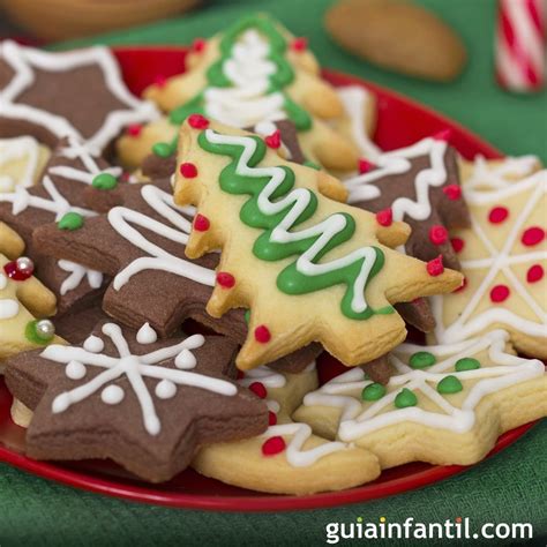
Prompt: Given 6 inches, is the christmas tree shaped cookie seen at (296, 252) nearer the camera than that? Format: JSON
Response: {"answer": false}

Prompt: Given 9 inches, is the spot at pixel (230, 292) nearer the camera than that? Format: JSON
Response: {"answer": false}

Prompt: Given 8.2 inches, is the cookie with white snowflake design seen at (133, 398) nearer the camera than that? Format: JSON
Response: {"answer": false}

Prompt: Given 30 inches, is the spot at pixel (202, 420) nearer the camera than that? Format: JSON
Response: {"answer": true}

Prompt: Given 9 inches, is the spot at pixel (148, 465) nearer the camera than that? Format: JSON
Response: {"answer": false}

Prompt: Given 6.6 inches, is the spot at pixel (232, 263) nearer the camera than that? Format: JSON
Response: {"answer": false}

